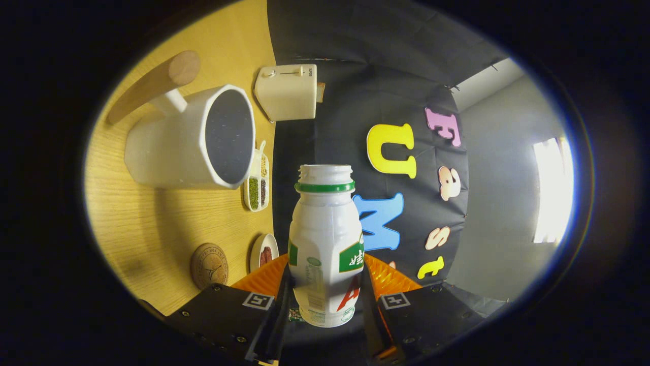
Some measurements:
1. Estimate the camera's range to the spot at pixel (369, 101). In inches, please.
35.2
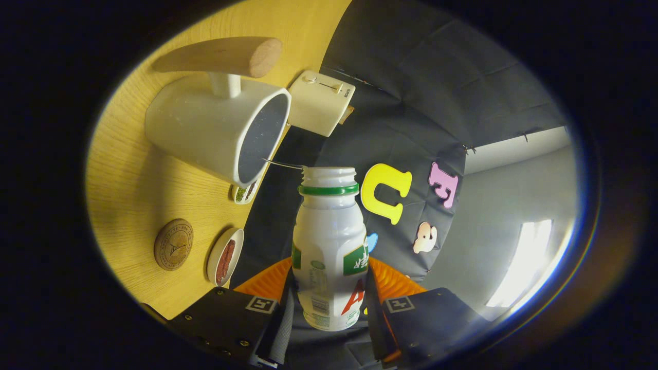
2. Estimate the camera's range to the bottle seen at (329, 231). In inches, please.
3.7
